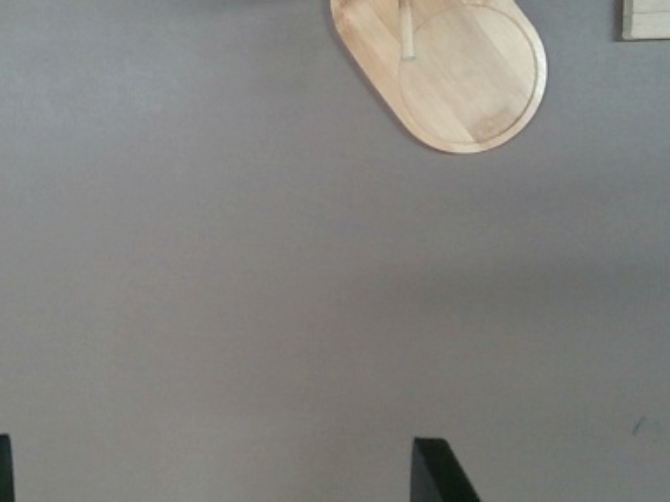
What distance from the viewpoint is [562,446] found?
686 mm

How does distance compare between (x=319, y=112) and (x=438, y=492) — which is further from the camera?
(x=319, y=112)

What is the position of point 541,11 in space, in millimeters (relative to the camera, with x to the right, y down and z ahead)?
(179, -210, 607)

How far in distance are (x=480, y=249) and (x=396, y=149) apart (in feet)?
0.396

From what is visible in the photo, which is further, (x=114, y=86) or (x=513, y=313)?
(x=513, y=313)

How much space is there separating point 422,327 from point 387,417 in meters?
0.094

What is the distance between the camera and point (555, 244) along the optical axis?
64.8 centimetres

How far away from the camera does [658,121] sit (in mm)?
632

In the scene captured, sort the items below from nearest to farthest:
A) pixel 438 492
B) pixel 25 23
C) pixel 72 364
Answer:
pixel 438 492 < pixel 25 23 < pixel 72 364

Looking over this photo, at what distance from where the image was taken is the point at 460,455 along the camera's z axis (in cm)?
68.1

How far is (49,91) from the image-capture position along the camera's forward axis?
58.9 centimetres

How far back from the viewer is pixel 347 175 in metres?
0.622

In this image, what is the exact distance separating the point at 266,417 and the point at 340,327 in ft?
0.373

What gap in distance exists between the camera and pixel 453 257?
25.34 inches

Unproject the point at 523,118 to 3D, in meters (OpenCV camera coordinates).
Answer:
(0.164, -0.117, 0.613)

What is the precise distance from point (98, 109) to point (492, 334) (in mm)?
421

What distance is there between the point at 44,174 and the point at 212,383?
0.837 ft

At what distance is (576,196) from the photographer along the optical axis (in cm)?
64.0

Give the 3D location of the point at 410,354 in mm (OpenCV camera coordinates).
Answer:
(69, 97, 658)

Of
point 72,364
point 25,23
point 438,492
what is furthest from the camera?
point 72,364

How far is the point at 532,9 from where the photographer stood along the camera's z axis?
606mm

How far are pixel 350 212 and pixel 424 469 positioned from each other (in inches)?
19.39
